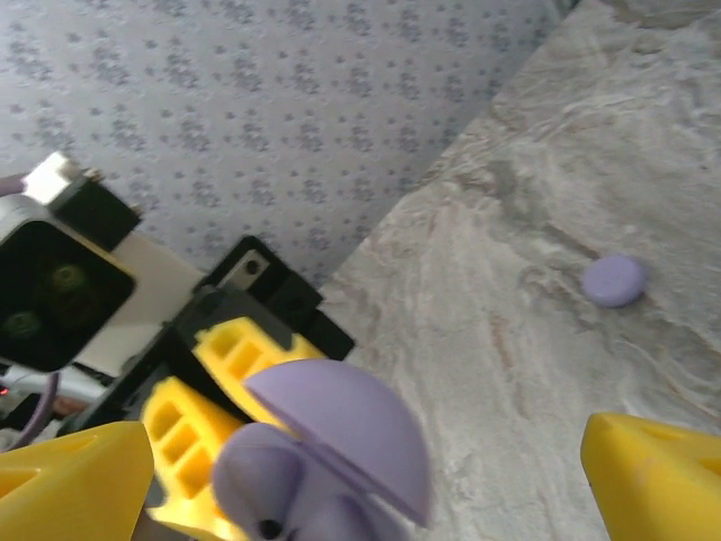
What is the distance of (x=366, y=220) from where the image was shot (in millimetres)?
791

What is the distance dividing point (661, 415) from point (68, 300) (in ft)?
1.221

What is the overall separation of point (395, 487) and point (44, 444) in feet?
0.210

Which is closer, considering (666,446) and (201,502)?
(666,446)

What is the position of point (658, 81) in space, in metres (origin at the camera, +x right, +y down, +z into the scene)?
(0.335, -0.213, 0.494)

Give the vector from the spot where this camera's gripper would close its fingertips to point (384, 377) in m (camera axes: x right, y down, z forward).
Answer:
(0.025, 0.093, 0.435)

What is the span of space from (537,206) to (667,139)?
14.0cm

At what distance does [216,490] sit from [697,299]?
1.278ft

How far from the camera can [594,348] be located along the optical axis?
378 millimetres

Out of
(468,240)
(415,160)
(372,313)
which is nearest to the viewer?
(468,240)

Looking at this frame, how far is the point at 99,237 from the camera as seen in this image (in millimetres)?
140

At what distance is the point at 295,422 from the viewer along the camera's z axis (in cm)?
8.4

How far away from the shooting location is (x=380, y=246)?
690mm

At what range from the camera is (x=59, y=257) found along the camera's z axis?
4.80 inches

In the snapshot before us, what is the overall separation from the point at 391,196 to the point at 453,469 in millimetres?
500

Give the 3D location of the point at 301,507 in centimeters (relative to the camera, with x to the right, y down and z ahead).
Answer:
(-1.2, 4.6, 8.4)

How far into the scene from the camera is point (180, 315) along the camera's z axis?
0.160m

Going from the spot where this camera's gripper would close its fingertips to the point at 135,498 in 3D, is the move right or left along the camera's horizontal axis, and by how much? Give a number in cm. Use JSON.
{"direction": "left", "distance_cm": 4.7}

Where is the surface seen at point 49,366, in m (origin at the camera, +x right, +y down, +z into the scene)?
(-0.094, 0.029, 0.131)

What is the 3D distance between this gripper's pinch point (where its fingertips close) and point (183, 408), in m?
0.065

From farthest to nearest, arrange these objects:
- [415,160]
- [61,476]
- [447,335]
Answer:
[415,160] → [447,335] → [61,476]

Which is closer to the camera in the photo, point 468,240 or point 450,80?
point 468,240

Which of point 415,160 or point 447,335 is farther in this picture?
point 415,160

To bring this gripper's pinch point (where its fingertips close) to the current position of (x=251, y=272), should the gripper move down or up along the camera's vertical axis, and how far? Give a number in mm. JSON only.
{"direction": "up", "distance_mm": 35}

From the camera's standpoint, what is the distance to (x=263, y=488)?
8.7 centimetres

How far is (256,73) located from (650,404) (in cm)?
61.3

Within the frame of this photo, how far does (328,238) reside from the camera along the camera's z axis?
77.8 centimetres
